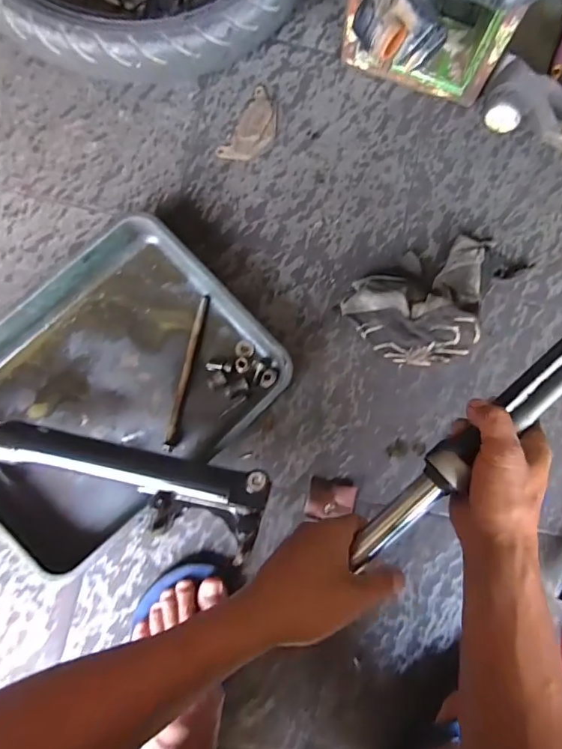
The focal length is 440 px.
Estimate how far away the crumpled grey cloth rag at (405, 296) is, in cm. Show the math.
Opposite edges: (339, 303), (481, 303)
True span ≈ 18.1 cm
Span in pixels = 481 − 339 = 142 px
Depth = focal length × true span / span in pixels = 440 × 18.1 / 142 = 56.1 cm
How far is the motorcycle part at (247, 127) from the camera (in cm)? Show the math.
Opposite edges: (266, 87), (220, 159)
True span ≈ 11.4 cm
Span in pixels = √((266 − 220)² + (159 − 87)²) = 85 px
Depth = focal length × true span / span in pixels = 440 × 11.4 / 85 = 59.0 cm
